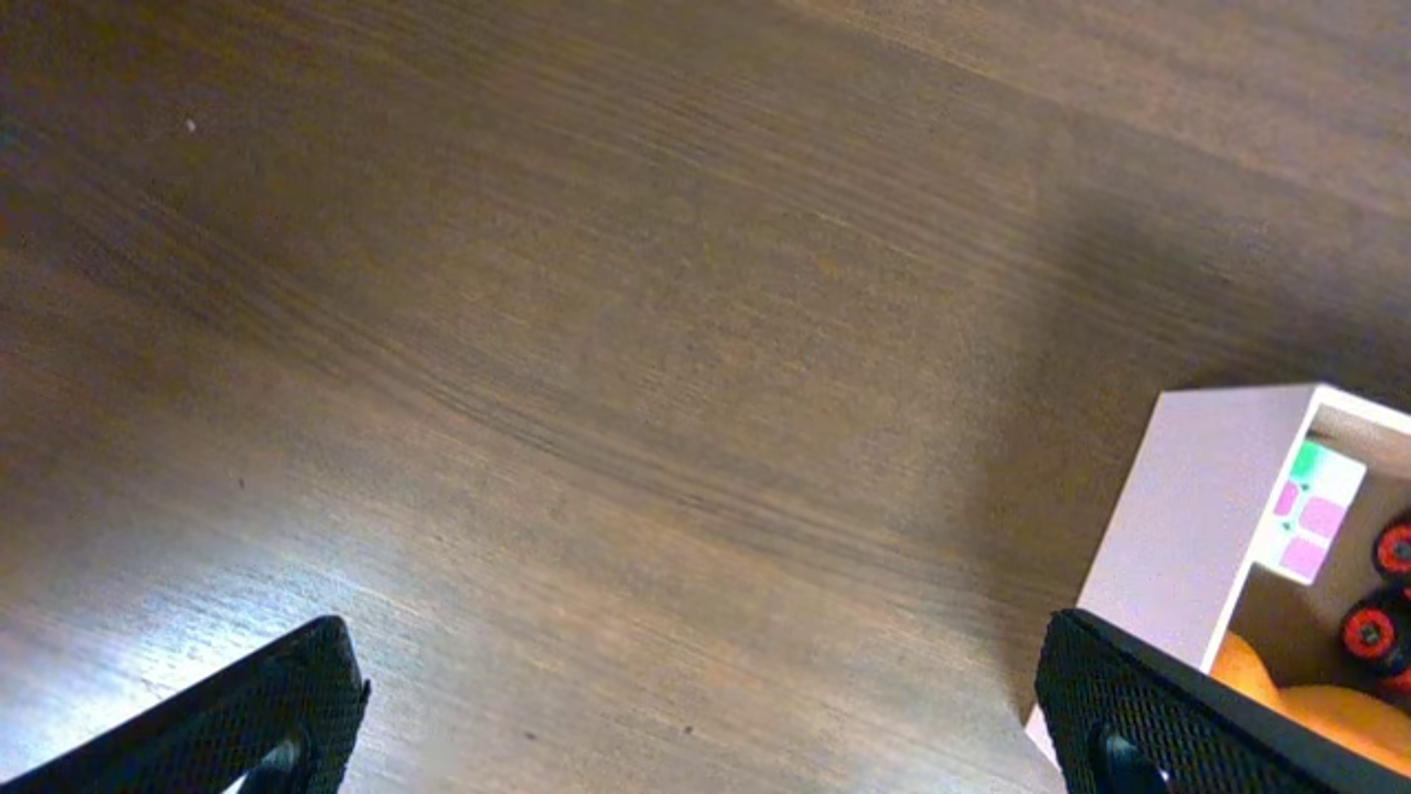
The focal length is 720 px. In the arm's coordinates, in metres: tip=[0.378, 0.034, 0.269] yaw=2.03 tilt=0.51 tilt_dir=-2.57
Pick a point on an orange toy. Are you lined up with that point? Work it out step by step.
Orange toy: at (1345, 715)
Where the gripper would land: (739, 492)
Offset right in the image ≈ 0.266 m
Offset up in the image ≈ -0.090 m
Image right, in the arm's axes = (cos(yaw), sin(yaw)) = (cos(2.03), sin(2.03)) = (-0.443, 0.896)
Image up, in the arm's axes = (-sin(yaw), cos(yaw)) = (-0.896, -0.443)
Move = offset right × image right + offset up × image up = 0.266 × (-0.443, 0.896) + (-0.090) × (-0.896, -0.443) = (-0.037, 0.278) m
Target = tip + move = (0.378, 0.034) + (-0.037, 0.278) = (0.341, 0.312) m
Distance to move = √((-0.037)² + 0.278²) = 0.280 m
Lined up (within 0.02 m)? 0.280 ≥ 0.02, so no
